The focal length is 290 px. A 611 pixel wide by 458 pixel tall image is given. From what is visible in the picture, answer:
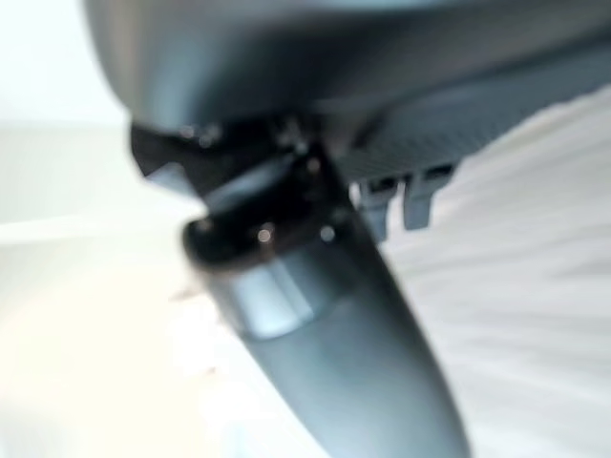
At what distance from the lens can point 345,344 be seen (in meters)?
0.075

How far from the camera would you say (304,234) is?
71 mm

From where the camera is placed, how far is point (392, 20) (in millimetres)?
50

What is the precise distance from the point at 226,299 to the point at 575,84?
94 mm

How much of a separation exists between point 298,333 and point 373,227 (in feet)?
0.310

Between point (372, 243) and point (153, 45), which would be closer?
point (153, 45)

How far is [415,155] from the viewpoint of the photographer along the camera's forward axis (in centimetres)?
9.2

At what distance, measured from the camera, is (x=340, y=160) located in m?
0.095

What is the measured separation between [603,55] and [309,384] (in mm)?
97

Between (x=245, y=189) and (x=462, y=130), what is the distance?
5.9 cm

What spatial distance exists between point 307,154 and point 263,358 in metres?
0.056

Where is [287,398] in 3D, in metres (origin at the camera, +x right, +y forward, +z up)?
(-0.005, 0.082, -0.045)

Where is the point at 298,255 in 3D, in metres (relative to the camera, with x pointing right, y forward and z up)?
(-0.002, 0.070, -0.004)

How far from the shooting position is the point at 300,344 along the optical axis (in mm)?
75

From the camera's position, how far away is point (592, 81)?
6.2cm

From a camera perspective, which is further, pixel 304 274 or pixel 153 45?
pixel 304 274

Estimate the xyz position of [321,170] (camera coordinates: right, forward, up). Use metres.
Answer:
(0.004, 0.075, 0.018)

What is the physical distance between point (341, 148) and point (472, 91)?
0.035 metres

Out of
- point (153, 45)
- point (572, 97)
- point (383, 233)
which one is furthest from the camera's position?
point (383, 233)

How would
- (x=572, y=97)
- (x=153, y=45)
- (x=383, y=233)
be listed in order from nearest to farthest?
(x=153, y=45) → (x=572, y=97) → (x=383, y=233)

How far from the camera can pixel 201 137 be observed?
73mm

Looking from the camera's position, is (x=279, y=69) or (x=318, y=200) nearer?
(x=279, y=69)

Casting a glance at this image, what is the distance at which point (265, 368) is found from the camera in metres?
0.080
